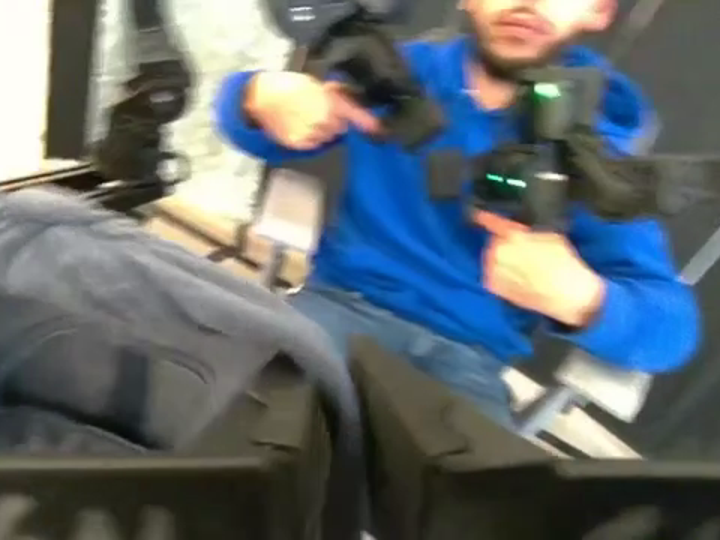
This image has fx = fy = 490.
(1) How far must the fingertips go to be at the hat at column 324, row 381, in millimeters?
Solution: 24
